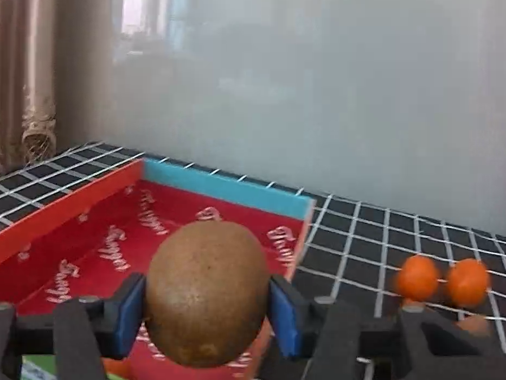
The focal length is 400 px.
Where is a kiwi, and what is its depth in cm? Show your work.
Position in the image: (206, 289)
Opposite edges: (146, 289), (267, 298)
Apparent size = √((267 − 146)² + (298 − 289)²) = 121 px
Actual size ≈ 3.8 cm
Depth = focal length × actual size ÷ apparent size = 400 × 3.8 ÷ 121 = 12.6 cm
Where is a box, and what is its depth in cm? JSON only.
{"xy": [80, 245], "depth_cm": 31.2}
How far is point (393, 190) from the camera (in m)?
0.51
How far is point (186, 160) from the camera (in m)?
0.63
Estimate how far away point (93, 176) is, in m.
0.49
